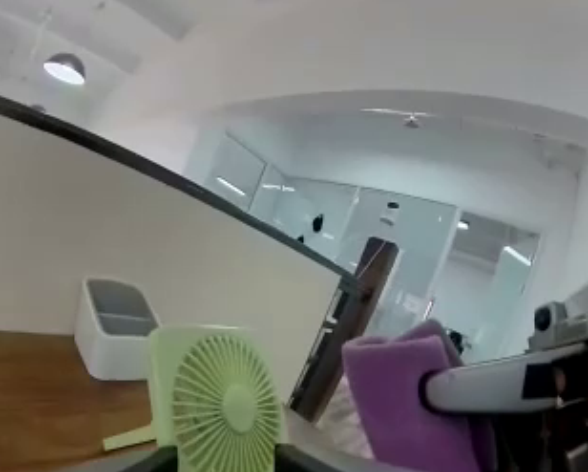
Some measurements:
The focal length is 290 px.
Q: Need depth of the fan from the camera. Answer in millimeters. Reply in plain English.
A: Measured from the camera, the fan is 155 mm away.
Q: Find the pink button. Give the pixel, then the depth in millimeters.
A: I can't answer that: there isn't a pink button in the photo.
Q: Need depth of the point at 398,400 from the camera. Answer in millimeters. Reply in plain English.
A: The picture puts the point at 398,400 at a depth of 145 mm.
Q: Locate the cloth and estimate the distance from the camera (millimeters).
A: 398,400, 145 mm
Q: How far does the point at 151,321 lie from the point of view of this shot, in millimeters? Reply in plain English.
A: From the lens, the point at 151,321 is about 341 mm away.
